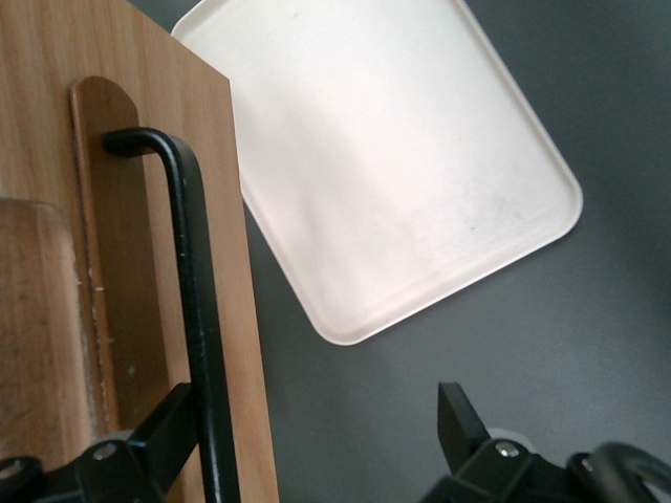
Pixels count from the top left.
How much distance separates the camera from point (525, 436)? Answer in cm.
Looking through the camera, point (525, 436) is about 36.5 centimetres away.

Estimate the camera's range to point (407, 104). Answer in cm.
Looking through the camera, point (407, 104) is about 37.8 centimetres away.

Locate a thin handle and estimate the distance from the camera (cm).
(196, 304), 13.5 centimetres

